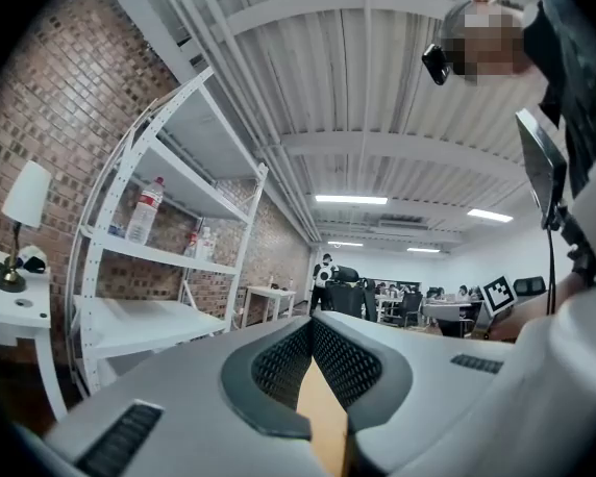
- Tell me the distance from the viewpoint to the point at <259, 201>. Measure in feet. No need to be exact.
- 8 feet
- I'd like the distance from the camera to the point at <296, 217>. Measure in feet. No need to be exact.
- 13 feet
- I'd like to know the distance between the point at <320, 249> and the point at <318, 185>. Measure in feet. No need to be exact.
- 8 feet
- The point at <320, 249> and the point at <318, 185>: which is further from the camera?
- the point at <320, 249>
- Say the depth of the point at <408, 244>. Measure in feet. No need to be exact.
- 13 feet
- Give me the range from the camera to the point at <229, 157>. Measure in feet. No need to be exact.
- 4 feet
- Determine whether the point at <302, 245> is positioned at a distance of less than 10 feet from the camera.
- no
